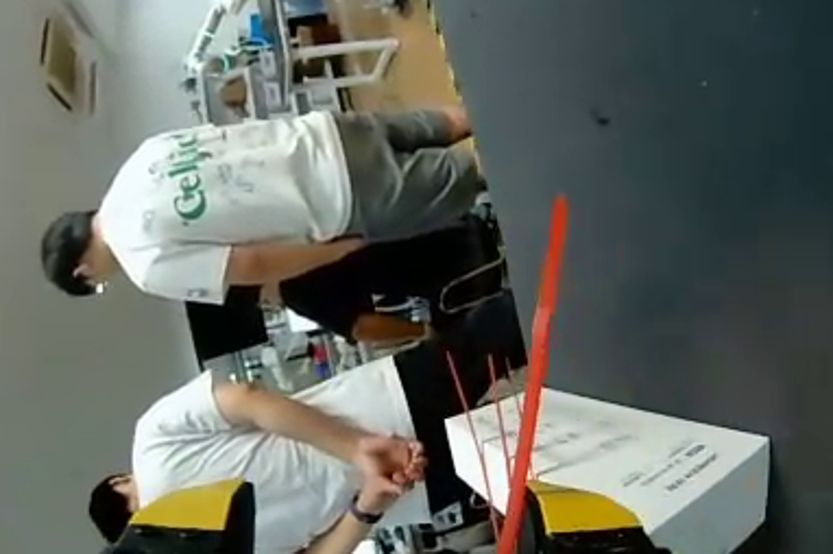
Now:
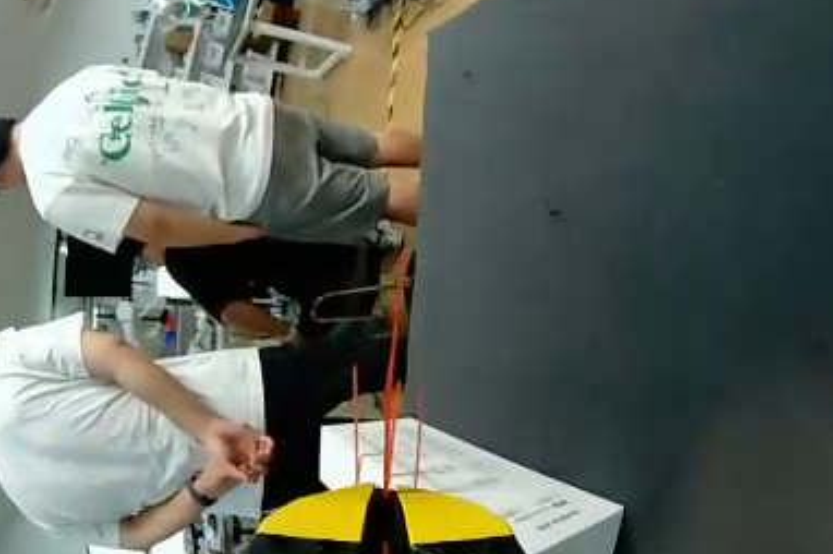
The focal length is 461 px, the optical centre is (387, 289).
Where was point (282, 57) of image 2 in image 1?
[338, 73]
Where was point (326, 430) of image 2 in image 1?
[449, 423]
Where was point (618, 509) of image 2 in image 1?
[762, 441]
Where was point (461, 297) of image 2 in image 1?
[548, 245]
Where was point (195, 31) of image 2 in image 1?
[246, 79]
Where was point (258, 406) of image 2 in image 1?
[403, 414]
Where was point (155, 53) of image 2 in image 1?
[217, 112]
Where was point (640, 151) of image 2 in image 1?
[659, 16]
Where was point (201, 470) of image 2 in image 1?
[360, 489]
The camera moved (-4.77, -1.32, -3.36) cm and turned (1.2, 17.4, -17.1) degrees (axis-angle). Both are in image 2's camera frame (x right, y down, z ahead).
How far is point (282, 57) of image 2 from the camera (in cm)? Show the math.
In image 1: (338, 73)
Lens distortion: too large to triangulate
Depth ≈ 388.7 cm
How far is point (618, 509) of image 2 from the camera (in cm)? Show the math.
In image 1: (762, 441)
Lens distortion: too large to triangulate
Depth ≈ 26.5 cm
